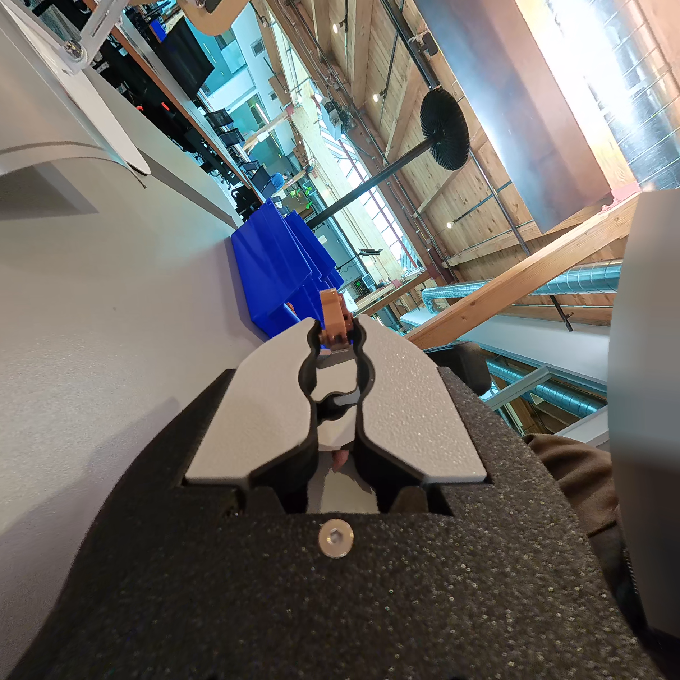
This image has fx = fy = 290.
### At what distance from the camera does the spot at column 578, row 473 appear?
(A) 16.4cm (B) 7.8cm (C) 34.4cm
(C)

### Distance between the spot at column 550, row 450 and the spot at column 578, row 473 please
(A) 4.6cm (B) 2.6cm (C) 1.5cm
(A)

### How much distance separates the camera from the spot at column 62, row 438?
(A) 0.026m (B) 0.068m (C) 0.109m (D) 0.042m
(C)

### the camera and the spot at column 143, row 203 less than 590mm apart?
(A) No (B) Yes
(B)

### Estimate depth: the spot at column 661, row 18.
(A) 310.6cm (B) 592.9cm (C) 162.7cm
(C)

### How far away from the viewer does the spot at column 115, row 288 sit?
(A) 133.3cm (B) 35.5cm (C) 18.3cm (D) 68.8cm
(C)

